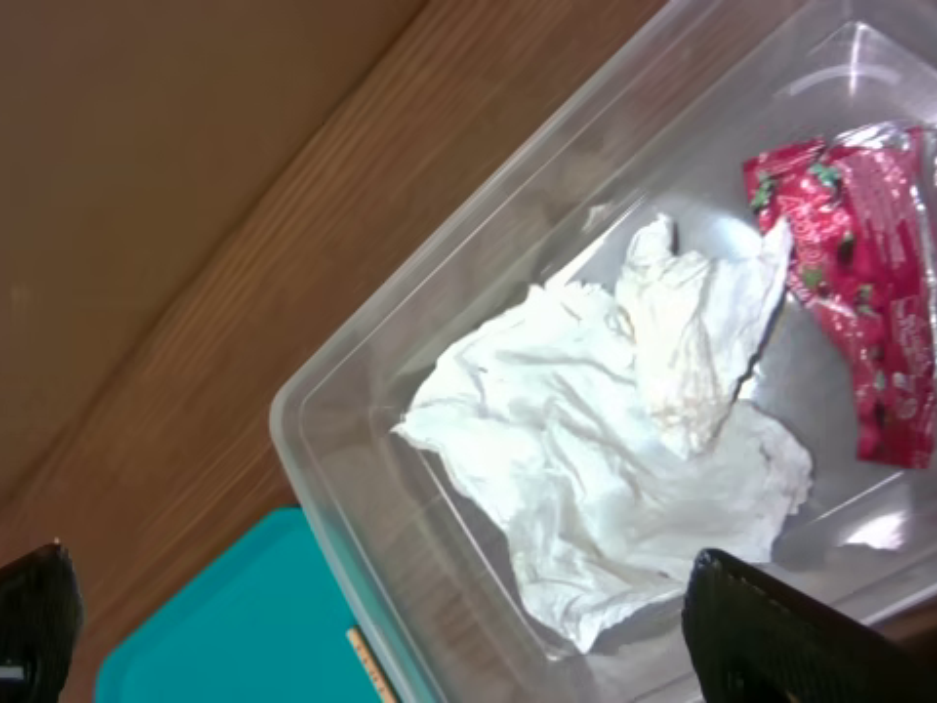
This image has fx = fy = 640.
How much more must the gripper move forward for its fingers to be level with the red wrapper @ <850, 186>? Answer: Projected onto the approach axis, the distance from the fingertips to the red wrapper @ <850, 186> comes to 0.19 m.
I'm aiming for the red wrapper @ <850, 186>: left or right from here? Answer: With respect to the fingers, the red wrapper @ <850, 186> is located on the right.
